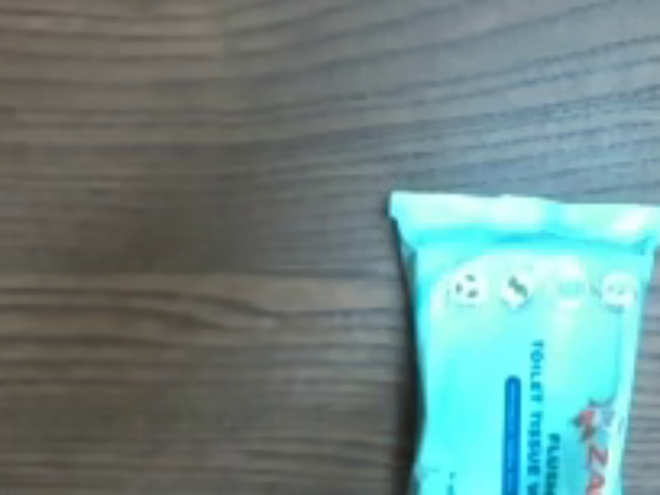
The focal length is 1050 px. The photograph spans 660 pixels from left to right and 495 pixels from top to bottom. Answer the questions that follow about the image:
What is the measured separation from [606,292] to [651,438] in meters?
0.054

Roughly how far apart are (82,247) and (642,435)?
187 millimetres

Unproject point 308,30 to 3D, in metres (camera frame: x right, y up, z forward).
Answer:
(-0.006, 0.070, 0.343)

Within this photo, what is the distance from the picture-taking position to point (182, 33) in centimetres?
34.5

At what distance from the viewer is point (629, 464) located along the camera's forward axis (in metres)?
0.336

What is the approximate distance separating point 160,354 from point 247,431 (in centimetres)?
3.6

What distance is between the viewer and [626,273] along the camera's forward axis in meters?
0.323

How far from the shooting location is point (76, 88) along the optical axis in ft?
1.138

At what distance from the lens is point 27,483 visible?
0.346 meters

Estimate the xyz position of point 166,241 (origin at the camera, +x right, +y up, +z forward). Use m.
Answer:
(-0.049, 0.003, 0.345)

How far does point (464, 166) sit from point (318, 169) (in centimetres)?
4.7

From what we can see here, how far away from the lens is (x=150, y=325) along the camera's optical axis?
0.345 m

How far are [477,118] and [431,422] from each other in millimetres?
98

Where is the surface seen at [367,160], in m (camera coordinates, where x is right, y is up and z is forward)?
(0.013, 0.028, 0.342)

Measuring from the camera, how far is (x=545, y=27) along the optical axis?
13.36 inches

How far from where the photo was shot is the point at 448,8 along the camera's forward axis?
34.1 cm

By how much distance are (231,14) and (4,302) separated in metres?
0.112

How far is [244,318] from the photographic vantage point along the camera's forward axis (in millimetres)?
343
